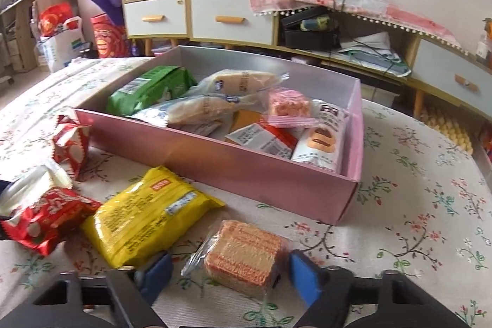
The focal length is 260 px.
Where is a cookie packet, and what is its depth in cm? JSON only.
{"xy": [245, 258], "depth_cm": 14.1}
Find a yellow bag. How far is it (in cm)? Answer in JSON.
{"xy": [139, 223], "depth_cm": 15.6}
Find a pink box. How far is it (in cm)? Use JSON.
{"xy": [314, 193], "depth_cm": 16.8}
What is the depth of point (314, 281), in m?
0.094
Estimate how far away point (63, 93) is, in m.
0.347
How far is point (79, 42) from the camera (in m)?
1.354
